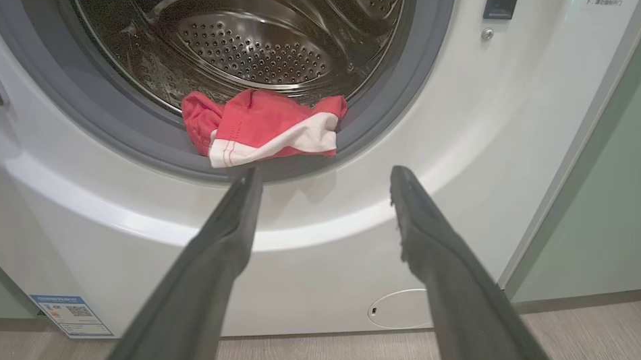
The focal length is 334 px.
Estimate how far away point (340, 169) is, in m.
0.33
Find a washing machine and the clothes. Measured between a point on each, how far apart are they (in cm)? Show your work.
Washing machine: pixel (513, 106), depth ~ 27.3 cm
Clothes: pixel (263, 126), depth ~ 28.6 cm
Difference in the image plane ~ 20.9 cm
Depth difference = 28.6 - 27.3 = 1.3 cm
Total distance = sqrt(difference in the image plane**2 + depth difference**2) = sqrt(20.9**2 + 1.3**2) = 20.9 cm
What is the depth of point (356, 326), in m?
0.48
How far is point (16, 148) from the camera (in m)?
0.28
